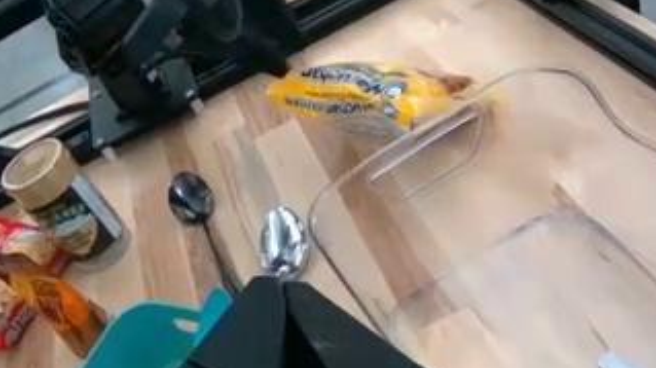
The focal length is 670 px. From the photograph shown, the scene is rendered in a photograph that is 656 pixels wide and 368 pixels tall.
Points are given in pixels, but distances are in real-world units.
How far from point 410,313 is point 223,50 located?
0.220 m

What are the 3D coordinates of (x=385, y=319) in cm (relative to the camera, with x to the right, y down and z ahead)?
(3.5, 8.7, 43.9)

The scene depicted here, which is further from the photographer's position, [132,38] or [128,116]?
[128,116]

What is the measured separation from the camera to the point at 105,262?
564 mm

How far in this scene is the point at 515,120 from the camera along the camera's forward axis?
528 mm

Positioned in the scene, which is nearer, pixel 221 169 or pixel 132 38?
pixel 132 38

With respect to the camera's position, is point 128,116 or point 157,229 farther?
point 128,116

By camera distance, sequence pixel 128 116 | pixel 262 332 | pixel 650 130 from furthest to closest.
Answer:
pixel 128 116 → pixel 650 130 → pixel 262 332

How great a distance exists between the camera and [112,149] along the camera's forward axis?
0.689 m

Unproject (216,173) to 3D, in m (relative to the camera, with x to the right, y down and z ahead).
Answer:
(-0.104, -0.009, 0.608)

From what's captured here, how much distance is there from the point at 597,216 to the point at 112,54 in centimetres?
45.2

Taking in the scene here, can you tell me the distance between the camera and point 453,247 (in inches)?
18.20

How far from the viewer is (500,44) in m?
0.599

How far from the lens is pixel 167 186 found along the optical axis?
622mm

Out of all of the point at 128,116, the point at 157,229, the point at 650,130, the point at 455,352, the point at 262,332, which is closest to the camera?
the point at 262,332

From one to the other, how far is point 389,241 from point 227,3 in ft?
0.658

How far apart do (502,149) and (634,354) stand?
18.1 centimetres

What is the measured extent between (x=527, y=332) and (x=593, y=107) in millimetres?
190

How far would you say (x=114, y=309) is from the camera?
528 mm

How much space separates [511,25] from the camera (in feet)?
2.010

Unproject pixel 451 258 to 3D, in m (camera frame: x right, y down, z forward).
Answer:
(0.078, 0.049, 0.457)

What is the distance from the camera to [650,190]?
1.457 ft

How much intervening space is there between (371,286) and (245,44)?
0.189m
